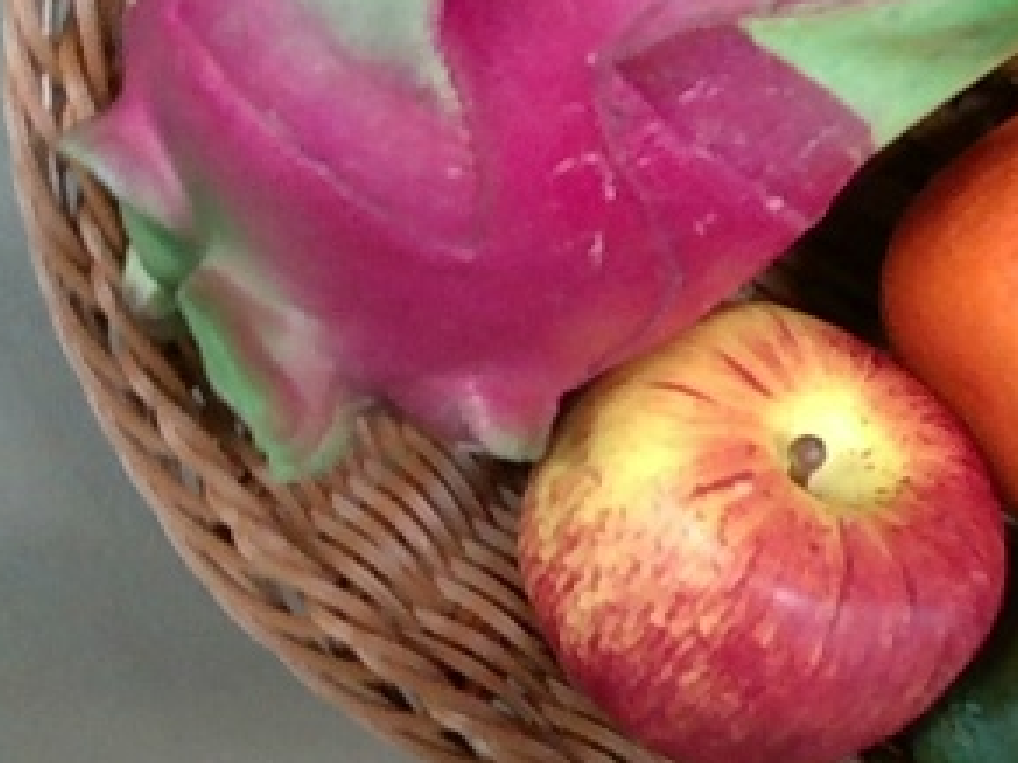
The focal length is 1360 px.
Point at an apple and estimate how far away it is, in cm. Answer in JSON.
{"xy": [760, 540], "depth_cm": 18.6}
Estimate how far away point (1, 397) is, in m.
0.273
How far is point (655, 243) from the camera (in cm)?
16.2
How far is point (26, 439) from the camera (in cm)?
27.4
